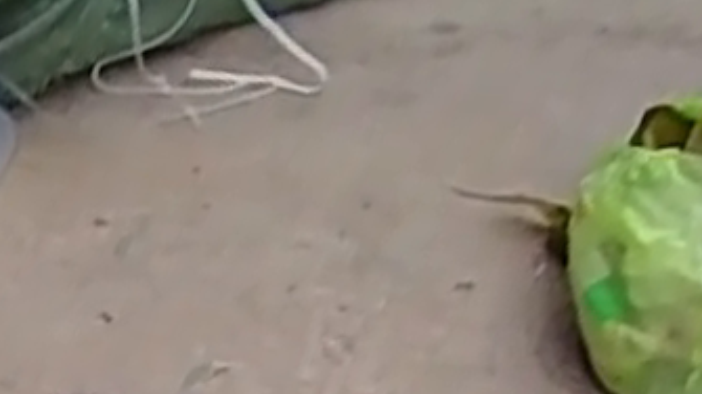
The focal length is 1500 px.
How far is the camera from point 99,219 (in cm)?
149.0

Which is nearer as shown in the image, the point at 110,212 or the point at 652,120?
the point at 652,120

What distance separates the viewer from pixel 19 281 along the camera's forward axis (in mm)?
1441

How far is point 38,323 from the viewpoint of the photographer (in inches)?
54.42

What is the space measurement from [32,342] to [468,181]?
461mm

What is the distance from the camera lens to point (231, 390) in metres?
1.283

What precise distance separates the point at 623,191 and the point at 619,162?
0.027m

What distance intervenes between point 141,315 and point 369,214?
0.250 metres

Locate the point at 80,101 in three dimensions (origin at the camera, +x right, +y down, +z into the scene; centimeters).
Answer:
(-29.8, -10.5, 165.6)

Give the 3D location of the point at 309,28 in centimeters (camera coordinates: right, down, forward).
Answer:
(-5.0, -20.0, 180.2)

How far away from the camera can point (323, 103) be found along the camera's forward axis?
1.662m

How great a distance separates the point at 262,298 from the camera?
1.400m

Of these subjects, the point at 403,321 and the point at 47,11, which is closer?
the point at 403,321

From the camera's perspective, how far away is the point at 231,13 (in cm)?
174.0

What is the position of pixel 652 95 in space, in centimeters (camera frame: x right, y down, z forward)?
(33.9, -11.4, 171.2)

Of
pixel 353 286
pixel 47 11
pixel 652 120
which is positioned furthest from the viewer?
pixel 47 11

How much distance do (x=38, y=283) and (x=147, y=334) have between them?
0.499 ft

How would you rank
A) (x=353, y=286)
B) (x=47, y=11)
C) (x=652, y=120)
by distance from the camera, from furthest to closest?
(x=47, y=11) → (x=353, y=286) → (x=652, y=120)

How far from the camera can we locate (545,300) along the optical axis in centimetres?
134.5

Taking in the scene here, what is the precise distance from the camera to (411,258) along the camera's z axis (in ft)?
4.693

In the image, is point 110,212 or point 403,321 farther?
point 110,212

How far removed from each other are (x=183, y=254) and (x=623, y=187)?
45.3 centimetres

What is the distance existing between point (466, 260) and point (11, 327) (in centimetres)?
42.8
